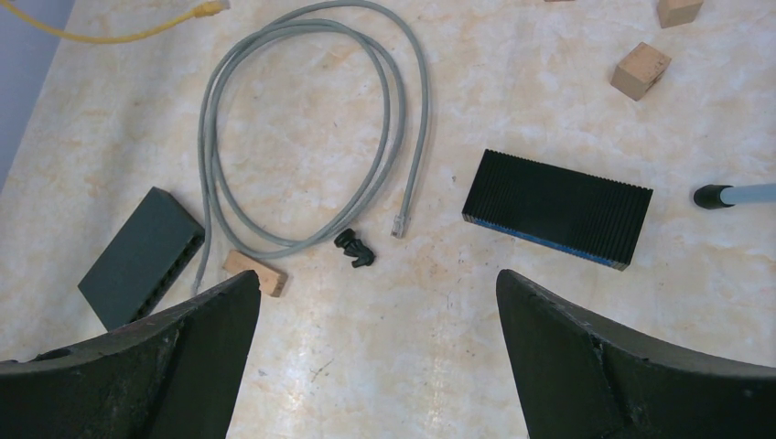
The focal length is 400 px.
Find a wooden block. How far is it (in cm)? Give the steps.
Pixel: (640, 70)
Edge pixels: (623, 60), (656, 81)
Size in the image = sqrt((656 - 623)^2 + (81 - 60)^2) = 39 px
Physical size: about 3.3 cm
Distance from the camera = focal length * physical size / size in the image = 400 * 3.3 / 39 = 33.8 cm
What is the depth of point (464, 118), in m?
0.409
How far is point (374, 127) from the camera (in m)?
0.441
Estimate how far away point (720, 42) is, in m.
0.350
